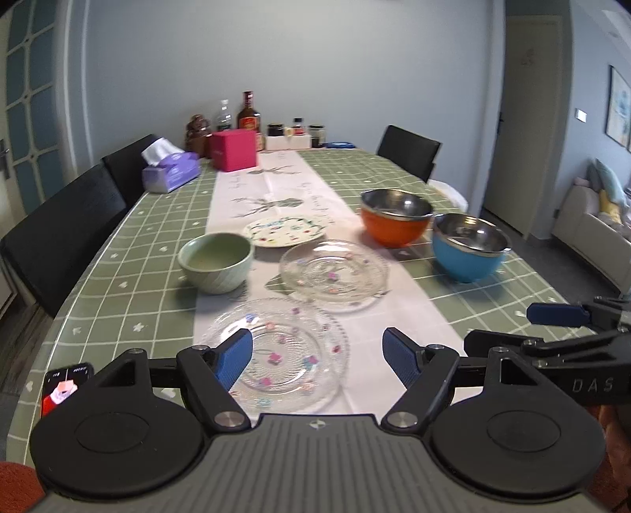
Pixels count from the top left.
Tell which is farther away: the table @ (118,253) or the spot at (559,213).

The spot at (559,213)

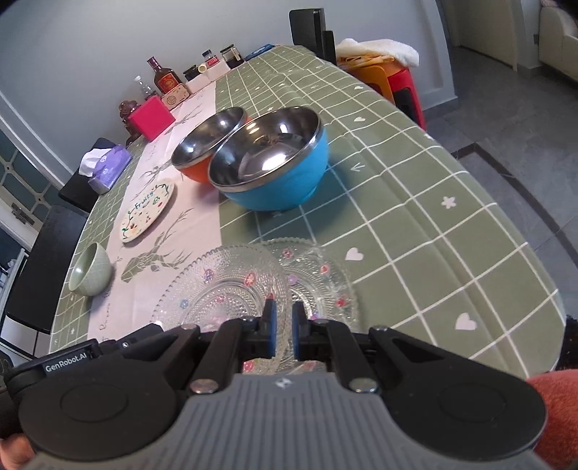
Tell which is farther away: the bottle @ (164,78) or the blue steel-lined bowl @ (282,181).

The bottle

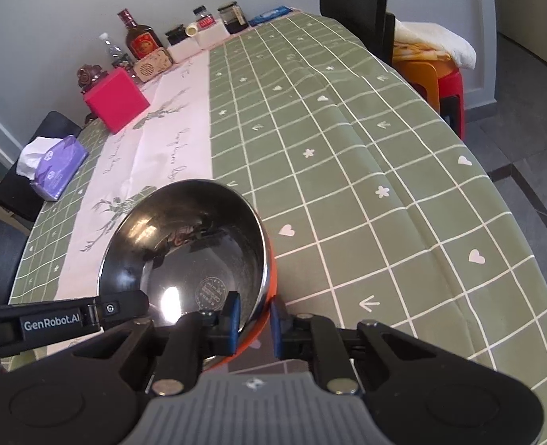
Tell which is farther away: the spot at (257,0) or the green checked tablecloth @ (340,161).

The spot at (257,0)

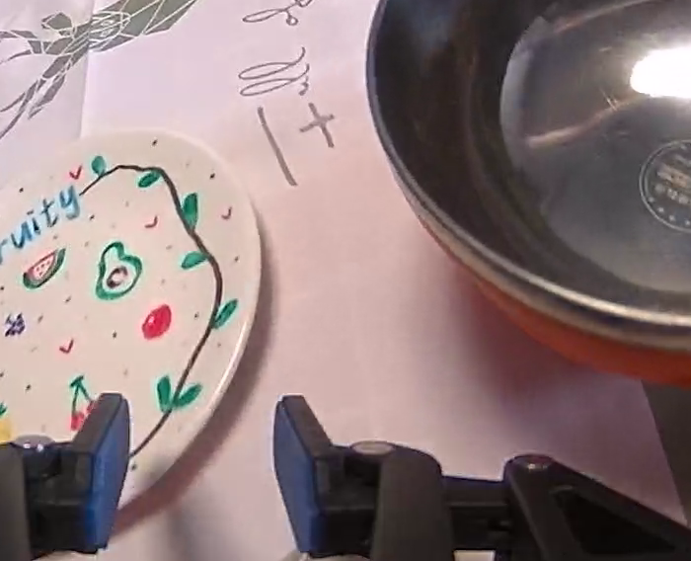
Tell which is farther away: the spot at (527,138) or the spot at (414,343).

The spot at (414,343)

